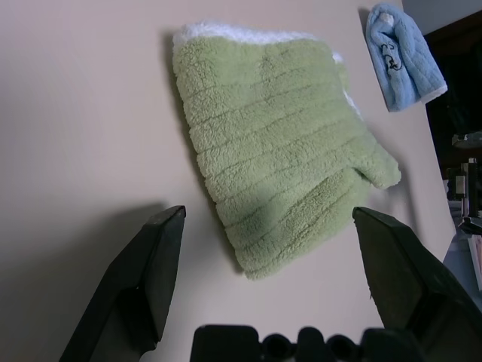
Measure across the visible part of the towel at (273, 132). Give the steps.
Real size ~ 12.8 cm
Edges: (214, 24), (330, 235)
Apparent size = sqrt((330 - 214)**2 + (235 - 24)**2) = 241 px
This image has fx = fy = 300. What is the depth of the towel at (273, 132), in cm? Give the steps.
Depth = focal length * real size / apparent size = 300 * 12.8 / 241 = 15.9 cm
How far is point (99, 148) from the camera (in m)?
0.110
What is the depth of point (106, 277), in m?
0.075
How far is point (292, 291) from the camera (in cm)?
19.1
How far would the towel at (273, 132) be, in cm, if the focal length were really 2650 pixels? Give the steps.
Depth = focal length * real size / apparent size = 2650 * 12.8 / 241 = 140.7 cm
